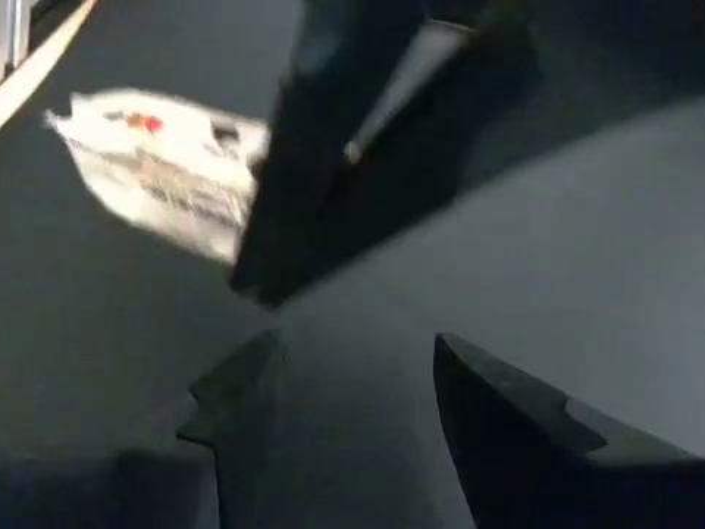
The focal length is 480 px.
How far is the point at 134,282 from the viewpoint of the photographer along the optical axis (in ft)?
0.450

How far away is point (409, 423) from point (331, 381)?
0.075 feet

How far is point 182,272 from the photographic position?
0.141 metres

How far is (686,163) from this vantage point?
191 millimetres

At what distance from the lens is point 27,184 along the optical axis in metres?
0.154

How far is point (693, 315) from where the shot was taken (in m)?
0.152

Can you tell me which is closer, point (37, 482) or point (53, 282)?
point (37, 482)

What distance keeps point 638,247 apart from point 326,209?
137 millimetres

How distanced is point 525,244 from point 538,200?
0.022 m

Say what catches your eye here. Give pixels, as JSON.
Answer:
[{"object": "cream wrapper", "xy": [163, 168]}]

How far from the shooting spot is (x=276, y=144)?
65 millimetres

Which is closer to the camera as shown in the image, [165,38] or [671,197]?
[671,197]

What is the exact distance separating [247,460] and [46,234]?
0.114 metres

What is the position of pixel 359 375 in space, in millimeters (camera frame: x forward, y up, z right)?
(129, -30, 2)

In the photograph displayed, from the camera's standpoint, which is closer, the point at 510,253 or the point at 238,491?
the point at 238,491

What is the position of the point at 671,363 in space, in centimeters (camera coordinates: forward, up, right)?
(14.2, -2.8, 9.1)

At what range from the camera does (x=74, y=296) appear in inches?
5.23

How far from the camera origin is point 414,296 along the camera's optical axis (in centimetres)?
14.6
